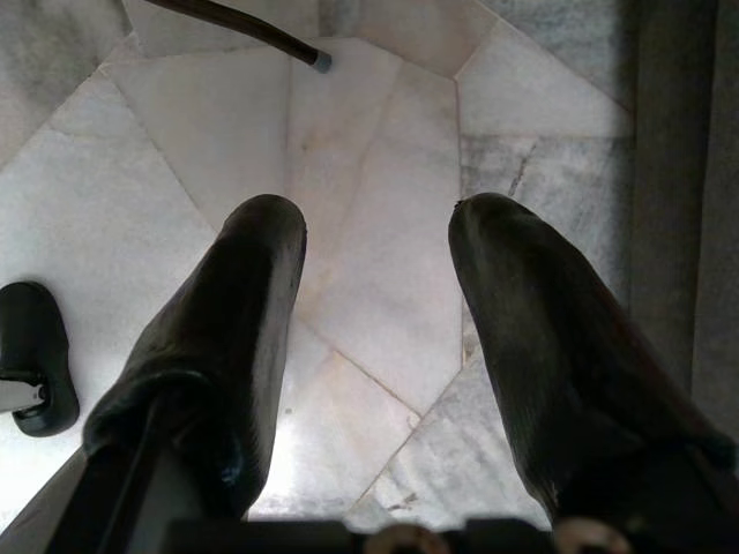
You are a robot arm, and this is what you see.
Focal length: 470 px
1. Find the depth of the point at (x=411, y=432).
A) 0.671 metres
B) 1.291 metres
A
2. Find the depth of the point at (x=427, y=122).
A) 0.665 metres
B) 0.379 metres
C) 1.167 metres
A
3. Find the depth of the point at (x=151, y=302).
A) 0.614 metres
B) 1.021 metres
A
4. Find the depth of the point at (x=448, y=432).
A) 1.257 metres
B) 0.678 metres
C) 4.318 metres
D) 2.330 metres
B
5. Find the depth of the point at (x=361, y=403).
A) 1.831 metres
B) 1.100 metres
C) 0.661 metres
C
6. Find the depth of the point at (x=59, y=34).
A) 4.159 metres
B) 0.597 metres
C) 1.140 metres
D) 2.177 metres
B
